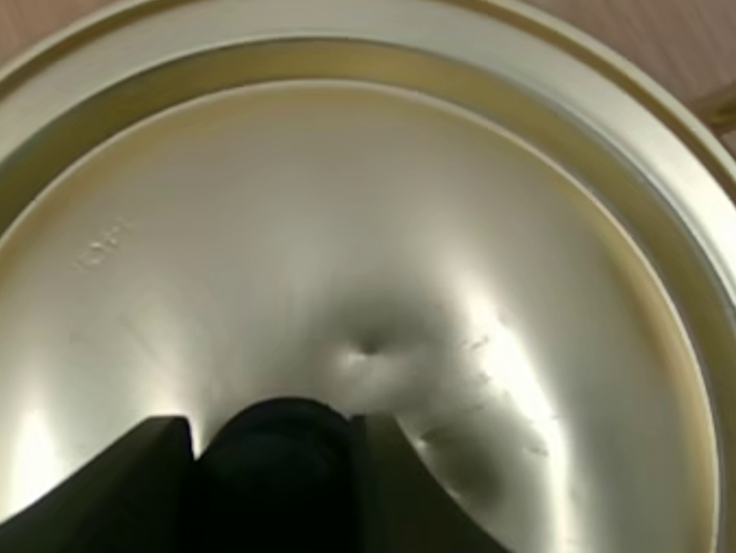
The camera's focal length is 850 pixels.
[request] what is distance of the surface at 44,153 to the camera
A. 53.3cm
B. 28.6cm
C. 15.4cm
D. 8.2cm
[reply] C. 15.4cm
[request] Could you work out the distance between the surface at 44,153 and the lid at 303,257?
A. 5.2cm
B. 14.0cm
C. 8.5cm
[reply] A. 5.2cm
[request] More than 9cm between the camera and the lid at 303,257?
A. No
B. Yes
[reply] B. Yes
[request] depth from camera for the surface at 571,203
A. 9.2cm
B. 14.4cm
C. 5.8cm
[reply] B. 14.4cm
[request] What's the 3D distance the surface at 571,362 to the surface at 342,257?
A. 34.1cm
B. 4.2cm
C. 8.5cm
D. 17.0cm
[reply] B. 4.2cm
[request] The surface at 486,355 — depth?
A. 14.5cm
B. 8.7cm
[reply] A. 14.5cm
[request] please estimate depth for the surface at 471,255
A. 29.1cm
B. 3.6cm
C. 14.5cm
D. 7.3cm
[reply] C. 14.5cm
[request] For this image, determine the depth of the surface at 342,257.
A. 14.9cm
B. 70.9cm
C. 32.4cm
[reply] A. 14.9cm
